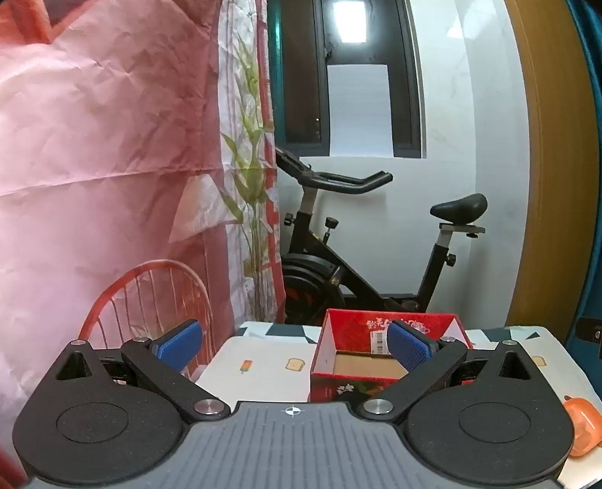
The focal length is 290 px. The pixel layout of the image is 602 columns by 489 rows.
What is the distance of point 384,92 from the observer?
1.174 metres

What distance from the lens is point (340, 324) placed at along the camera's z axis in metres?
0.602

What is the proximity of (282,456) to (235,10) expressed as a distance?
83.9 cm

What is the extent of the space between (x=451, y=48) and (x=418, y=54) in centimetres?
18.2

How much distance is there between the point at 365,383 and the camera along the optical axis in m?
0.392

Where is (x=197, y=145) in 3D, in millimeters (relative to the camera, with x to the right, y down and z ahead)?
(-201, -194, 500)

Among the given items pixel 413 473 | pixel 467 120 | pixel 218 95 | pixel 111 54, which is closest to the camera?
pixel 413 473

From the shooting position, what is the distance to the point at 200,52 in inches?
17.74

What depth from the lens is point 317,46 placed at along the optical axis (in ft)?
3.962

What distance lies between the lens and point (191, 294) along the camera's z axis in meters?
0.521

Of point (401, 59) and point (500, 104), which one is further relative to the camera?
point (401, 59)

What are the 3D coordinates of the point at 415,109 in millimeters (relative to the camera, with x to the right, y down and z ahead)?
(556, -652, 1173)

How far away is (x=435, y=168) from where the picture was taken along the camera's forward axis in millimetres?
1164

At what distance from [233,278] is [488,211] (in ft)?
3.369

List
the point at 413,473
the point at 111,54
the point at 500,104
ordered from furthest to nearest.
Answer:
the point at 500,104, the point at 111,54, the point at 413,473

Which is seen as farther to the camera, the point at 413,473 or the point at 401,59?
the point at 401,59

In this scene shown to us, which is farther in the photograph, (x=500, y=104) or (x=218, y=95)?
(x=500, y=104)

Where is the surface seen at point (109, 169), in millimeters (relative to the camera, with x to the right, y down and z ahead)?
(-258, -102, 308)

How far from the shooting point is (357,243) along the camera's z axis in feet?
4.371

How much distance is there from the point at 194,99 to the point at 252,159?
0.311m

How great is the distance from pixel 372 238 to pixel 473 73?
3.193 feet

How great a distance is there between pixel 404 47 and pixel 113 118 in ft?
4.659

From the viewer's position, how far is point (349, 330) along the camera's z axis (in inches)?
23.65
